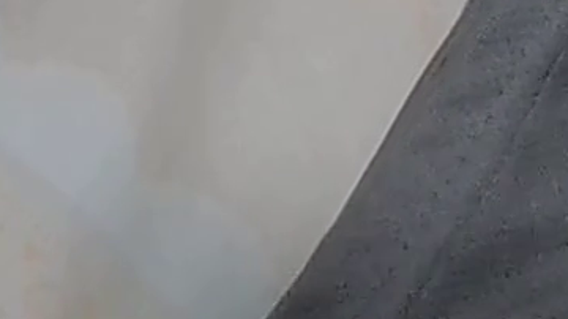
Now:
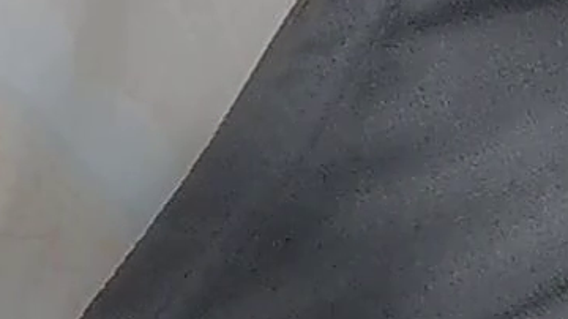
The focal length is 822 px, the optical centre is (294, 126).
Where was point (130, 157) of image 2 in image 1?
[212, 277]
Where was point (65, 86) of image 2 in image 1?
[128, 187]
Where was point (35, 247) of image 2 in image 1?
out of view
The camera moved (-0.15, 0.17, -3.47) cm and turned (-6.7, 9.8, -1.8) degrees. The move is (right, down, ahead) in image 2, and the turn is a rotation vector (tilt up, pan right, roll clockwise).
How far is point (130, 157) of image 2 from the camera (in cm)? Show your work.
Match in image 1: (212, 277)
Lens distortion: small
With the camera's turn undone = (212, 277) rotated by (6.7, -9.8, 1.8) degrees = (65, 177)
Shift in x = 65 - 130 = -65 px
Pixels from centre = 65 - 294 = -229 px
Depth = (focal length * move right - pixels from centre * move ahead) / shift = (822 * (-0.15) - (-229) * (-3.47)) / (-65) = (-123.3 - 794.63) / (-65) = -917.93 / (-65) = 14.1 cm
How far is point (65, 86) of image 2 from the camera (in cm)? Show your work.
Match in image 1: (128, 187)
Lens distortion: small
With the camera's turn undone = (128, 187) rotated by (6.7, -9.8, 1.8) degrees = (-25, 83)
Shift in x = -25 - 65 = -90 px
Pixels from centre = -25 - 294 = -319 px
Depth = (focal length * move right - pixels from centre * move ahead) / shift = (822 * (-0.15) - (-319) * (-3.47)) / (-90) = (-123.3 - 1106.93) / (-90) = -1230.23 / (-90) = 13.7 cm
